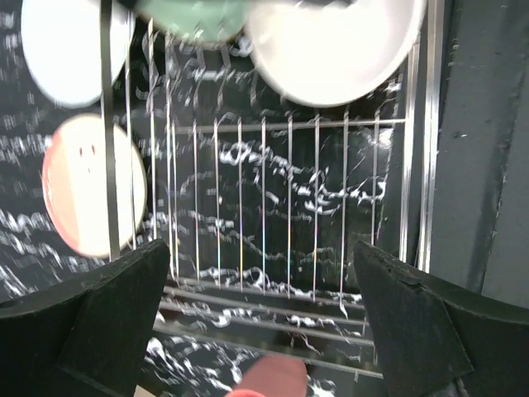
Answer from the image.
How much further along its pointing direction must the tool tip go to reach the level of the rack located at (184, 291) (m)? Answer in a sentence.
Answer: The rack is 0.113 m ahead.
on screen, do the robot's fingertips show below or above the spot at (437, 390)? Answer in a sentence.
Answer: In the shot, the robot's fingertips are above the spot at (437, 390).
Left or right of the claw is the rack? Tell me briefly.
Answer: Hmm, left.
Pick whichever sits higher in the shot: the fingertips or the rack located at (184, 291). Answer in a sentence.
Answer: In the shot, the fingertips appear higher than the rack located at (184, 291).
